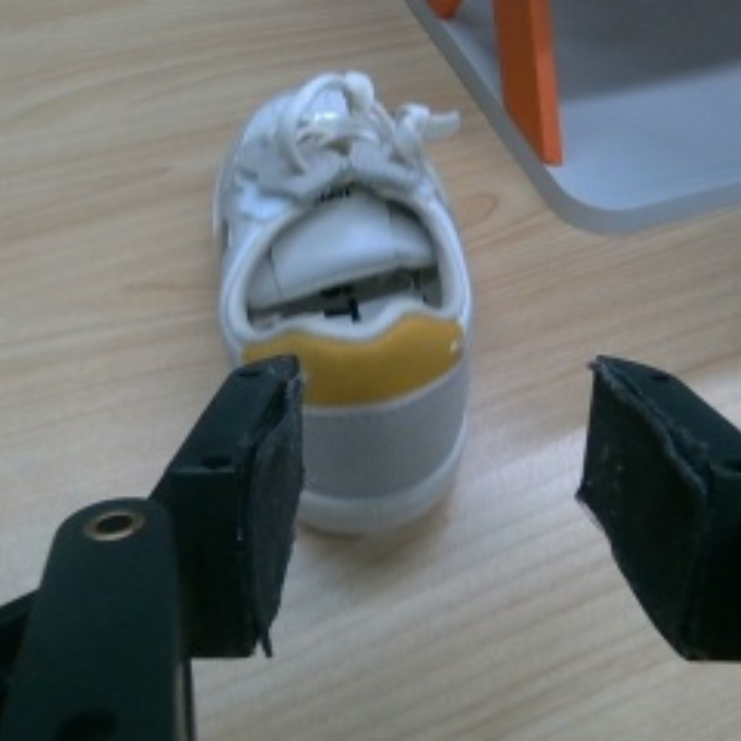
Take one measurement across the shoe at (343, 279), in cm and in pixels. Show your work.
Physical span ≈ 11.7 cm
Edge pixels: (330, 76), (360, 532)
Span in pixels = √((360 − 330)² + (532 − 76)²) = 457 px
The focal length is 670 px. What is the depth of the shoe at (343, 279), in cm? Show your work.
Depth = focal length × physical span / span in pixels = 670 × 11.7 / 457 = 17.2 cm
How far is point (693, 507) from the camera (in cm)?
7.4
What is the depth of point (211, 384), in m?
0.21
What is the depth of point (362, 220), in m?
0.17
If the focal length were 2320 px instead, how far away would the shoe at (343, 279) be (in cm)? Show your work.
Depth = focal length × physical span / span in pixels = 2320 × 11.7 / 457 = 59.4 cm
